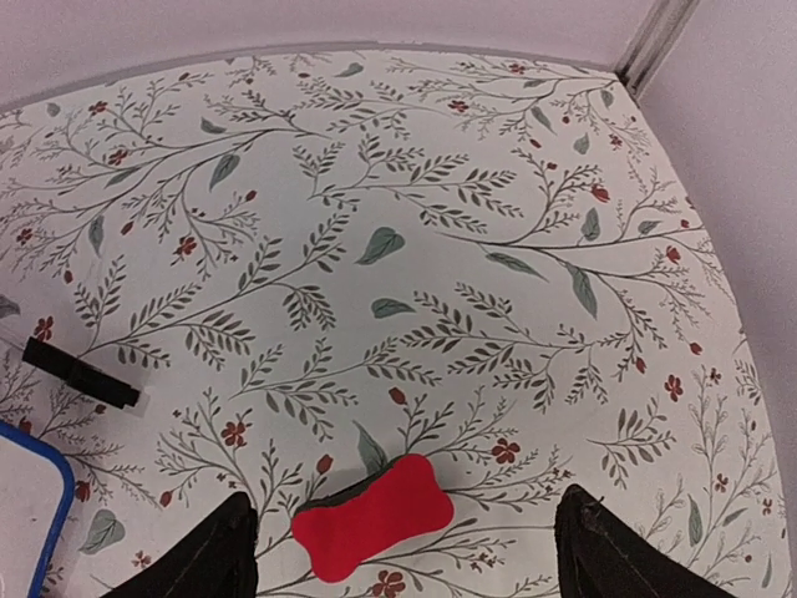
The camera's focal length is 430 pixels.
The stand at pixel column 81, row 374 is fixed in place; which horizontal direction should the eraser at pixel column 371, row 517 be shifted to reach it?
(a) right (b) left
(b) left
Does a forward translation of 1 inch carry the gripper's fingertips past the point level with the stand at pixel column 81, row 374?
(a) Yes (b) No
(b) No
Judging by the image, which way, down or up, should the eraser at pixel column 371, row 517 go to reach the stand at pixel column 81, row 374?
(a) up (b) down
(a) up
